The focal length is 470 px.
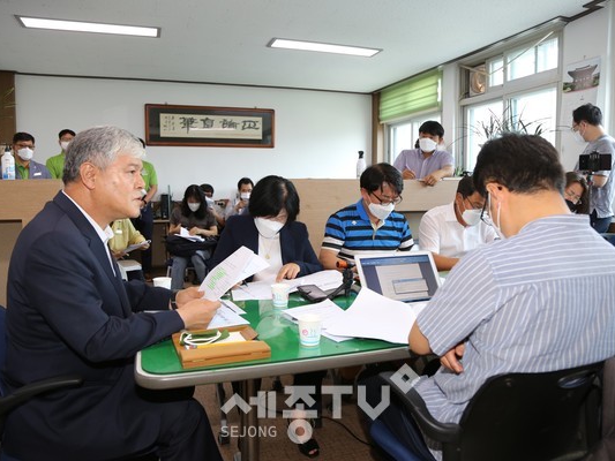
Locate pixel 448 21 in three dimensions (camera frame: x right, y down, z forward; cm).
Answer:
(140, -209, 466)

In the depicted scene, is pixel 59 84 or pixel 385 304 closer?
pixel 385 304

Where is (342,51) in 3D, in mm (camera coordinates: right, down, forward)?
(421, -2188, 5695)

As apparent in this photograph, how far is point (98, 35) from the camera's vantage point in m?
4.96

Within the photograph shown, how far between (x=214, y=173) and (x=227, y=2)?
11.6 ft

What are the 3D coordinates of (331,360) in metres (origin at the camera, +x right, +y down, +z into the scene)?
(0.06, 0.34, 1.22)

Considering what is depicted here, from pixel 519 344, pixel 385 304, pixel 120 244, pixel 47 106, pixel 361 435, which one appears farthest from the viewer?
pixel 47 106

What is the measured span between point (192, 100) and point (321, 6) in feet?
11.8

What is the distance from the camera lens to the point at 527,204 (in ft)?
3.80

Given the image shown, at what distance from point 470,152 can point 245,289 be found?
524 centimetres

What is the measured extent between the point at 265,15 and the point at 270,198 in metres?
2.93

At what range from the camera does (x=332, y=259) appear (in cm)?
247

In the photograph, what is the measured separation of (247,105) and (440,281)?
6.32m

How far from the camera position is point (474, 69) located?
6008 millimetres

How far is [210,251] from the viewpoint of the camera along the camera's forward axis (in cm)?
511

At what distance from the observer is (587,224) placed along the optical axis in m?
1.11

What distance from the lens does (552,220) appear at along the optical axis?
108 cm

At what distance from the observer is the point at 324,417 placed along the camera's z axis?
2433 millimetres

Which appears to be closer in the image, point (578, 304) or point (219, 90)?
point (578, 304)

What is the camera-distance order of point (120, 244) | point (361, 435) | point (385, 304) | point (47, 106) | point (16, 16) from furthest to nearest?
1. point (47, 106)
2. point (16, 16)
3. point (120, 244)
4. point (361, 435)
5. point (385, 304)

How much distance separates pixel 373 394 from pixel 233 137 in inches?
258

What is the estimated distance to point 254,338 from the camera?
1.32 m

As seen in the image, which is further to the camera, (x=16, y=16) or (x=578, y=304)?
(x=16, y=16)
